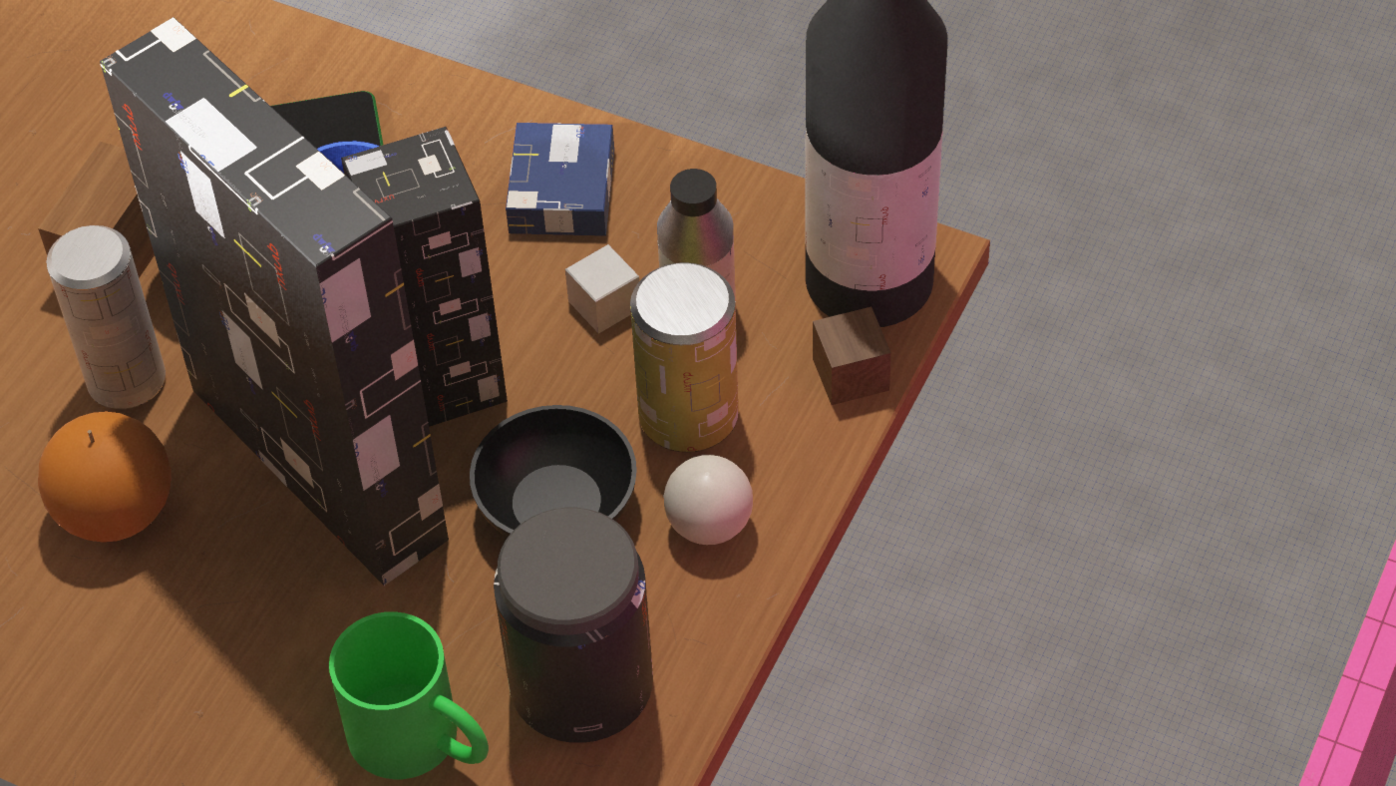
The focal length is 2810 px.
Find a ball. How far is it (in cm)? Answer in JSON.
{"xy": [708, 500], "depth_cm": 175.3}
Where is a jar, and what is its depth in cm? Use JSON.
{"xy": [574, 624], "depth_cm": 160.4}
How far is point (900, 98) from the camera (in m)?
1.721
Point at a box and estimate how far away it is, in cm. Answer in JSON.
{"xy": [282, 296], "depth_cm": 160.7}
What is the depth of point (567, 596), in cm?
161.2
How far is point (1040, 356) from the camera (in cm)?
300.1
